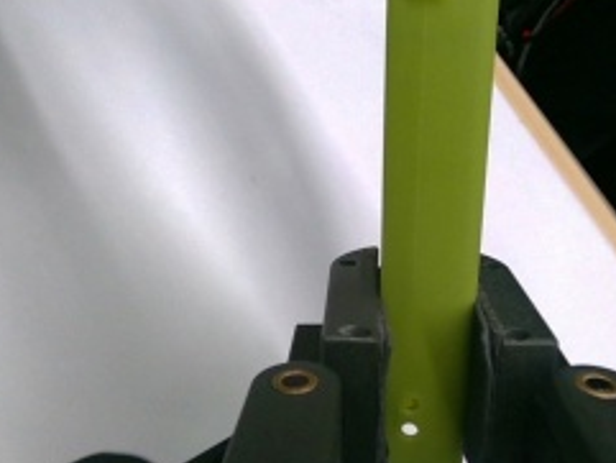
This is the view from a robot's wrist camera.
### Judging by depth only, is pixel (167, 21) nearer to the viewer than the green phone case at (433, 203)? Answer yes or no.
no

### please estimate depth for pixel (190, 182)
Answer in m. Roughly is fine.
0.20 meters.

### Estimate how far from the lens pixel (361, 126) is. Answer in m. Roughly is fine.
0.27 meters.

### Distance of pixel (331, 62) from camera < 0.1 meters? Answer yes or no.
no

### Which is the far one, pixel (571, 1) or pixel (284, 377)?
Pixel (571, 1) lies farther out.

### Let me check the distance from pixel (190, 182) to the green phone case at (433, 203). Answer in m. Roughly is fine.
0.13 meters or so.

### depth of pixel (318, 1)
Answer in m. Roughly is fine.
I'd estimate 0.31 meters.

### How far are pixel (318, 1) and pixel (167, 21) from each other? Answer in m. Roughly is fine.
That's roughly 0.10 meters.

